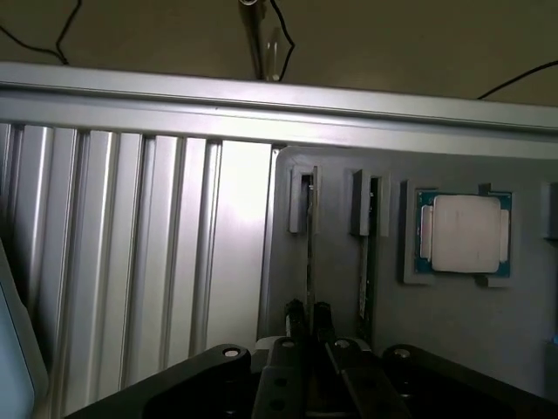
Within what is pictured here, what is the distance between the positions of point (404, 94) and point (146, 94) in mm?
155

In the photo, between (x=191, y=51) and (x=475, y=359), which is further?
(x=191, y=51)

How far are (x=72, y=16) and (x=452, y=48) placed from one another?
1194 mm

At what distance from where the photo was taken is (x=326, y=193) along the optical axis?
199 mm

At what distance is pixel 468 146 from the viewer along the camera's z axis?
0.675ft

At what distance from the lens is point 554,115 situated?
0.680ft

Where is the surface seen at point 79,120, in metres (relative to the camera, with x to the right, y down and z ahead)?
(-0.119, -0.056, 0.204)

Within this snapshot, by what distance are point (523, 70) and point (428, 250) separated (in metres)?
1.237

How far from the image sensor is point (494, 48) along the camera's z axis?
1.088 meters

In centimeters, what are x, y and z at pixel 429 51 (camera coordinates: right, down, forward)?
(48.1, -51.4, 108.4)

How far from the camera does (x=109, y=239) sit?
204 millimetres

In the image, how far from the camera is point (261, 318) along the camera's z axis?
0.666 feet

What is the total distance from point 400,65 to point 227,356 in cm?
117.6

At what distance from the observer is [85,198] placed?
0.204 metres

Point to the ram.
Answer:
[309, 253]

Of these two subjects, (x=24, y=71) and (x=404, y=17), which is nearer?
(x=24, y=71)

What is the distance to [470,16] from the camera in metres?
1.092

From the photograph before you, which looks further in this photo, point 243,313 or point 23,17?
point 23,17
